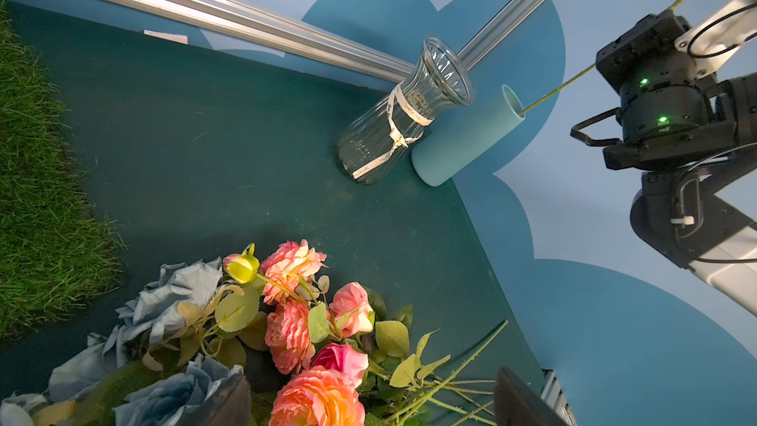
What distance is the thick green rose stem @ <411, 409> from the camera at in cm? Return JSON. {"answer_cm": 33.7}
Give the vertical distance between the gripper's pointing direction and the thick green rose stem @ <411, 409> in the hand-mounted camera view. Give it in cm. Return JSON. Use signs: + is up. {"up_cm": -25.9}
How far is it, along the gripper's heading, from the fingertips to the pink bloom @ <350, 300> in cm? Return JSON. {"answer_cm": 19.4}
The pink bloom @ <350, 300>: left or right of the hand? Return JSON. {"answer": "left"}
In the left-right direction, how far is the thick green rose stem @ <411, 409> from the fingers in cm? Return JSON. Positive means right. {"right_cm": 4.8}
